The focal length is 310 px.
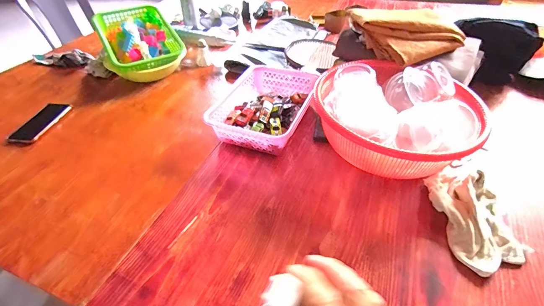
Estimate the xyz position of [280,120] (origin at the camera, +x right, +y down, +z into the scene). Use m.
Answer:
(0.021, -0.082, 0.762)

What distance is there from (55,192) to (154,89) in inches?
16.96

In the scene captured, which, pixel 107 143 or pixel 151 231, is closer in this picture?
pixel 151 231

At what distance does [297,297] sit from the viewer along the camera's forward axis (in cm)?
20.8

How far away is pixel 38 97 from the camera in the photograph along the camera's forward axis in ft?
3.057

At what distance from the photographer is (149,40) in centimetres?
101.8

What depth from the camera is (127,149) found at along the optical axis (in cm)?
75.7

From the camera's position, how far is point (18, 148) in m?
0.761

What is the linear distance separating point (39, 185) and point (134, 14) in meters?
0.676

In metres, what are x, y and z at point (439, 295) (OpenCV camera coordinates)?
(0.255, 0.217, 0.464)

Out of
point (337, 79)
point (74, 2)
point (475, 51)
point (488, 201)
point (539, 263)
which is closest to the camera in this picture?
point (539, 263)

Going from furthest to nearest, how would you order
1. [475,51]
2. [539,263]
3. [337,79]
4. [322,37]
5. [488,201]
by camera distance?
[322,37]
[475,51]
[337,79]
[488,201]
[539,263]

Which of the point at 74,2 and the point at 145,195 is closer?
the point at 145,195

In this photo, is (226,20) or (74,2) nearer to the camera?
(226,20)

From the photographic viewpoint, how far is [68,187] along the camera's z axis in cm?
66.6

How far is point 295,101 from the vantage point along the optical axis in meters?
0.818

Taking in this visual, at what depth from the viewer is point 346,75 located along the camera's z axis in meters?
0.667

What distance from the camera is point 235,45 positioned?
3.906 feet

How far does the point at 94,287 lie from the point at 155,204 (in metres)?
0.174

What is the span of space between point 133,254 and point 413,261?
0.473 m

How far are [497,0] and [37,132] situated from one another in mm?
2499

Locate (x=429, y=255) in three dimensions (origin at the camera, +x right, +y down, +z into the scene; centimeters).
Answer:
(26.3, 17.1, 51.0)

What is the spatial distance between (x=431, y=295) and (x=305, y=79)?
1.977 ft
